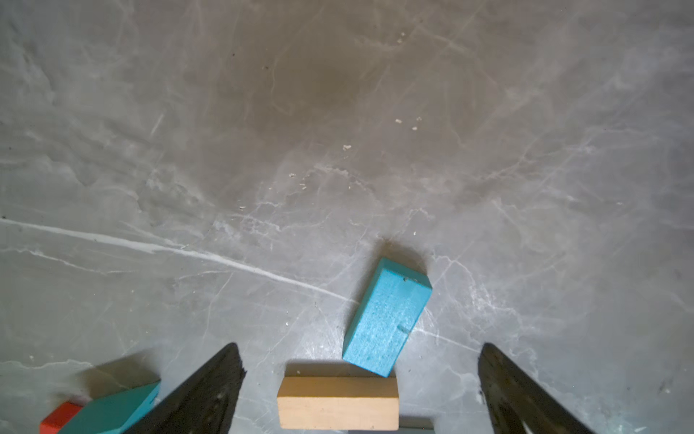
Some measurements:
Question: Find the distance between the spot at column 543, row 236 and the camera.
1) 29cm
2) 62cm
3) 6cm
4) 14cm
Answer: 4) 14cm

Question: Report the depth value at the spot at column 463, row 302.
1) 8cm
2) 15cm
Answer: 2) 15cm

Question: The spot at column 275, row 348 nearer to the lens than the spot at column 189, row 86?
1) No
2) Yes
Answer: 1) No

Question: What distance is there between the spot at column 430, row 249 and the spot at column 251, row 23?
1) 15cm
2) 8cm
Answer: 1) 15cm

Question: Straight-line distance, the spot at column 93, row 32 to the spot at column 189, row 86?
1) 5cm
2) 8cm
Answer: 1) 5cm

